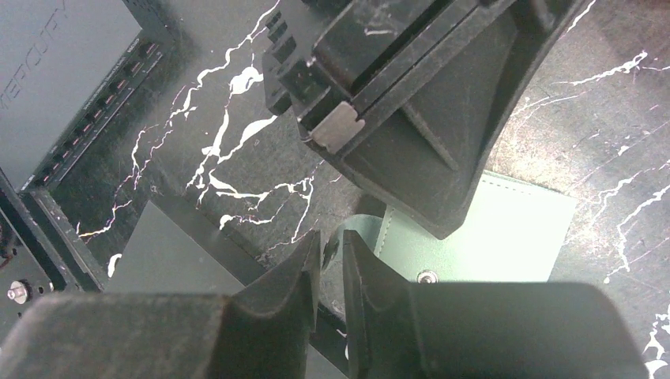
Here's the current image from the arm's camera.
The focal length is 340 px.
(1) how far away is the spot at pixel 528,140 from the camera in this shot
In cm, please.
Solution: Roughly 15.8cm
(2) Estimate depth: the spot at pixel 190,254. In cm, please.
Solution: Roughly 19.7cm
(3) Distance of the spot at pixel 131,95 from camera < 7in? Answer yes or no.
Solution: No
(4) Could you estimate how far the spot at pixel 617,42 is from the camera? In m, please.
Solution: Roughly 0.143m
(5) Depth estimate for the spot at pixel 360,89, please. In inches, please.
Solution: Roughly 3.0in
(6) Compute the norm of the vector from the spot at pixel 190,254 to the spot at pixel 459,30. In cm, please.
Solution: Roughly 18.0cm
